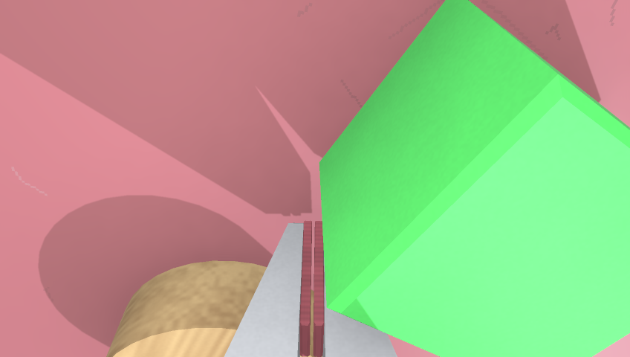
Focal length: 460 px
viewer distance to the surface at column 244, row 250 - 11.7 centimeters
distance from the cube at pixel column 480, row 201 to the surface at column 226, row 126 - 5.8 centimeters
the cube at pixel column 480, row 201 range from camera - 5.5 centimeters
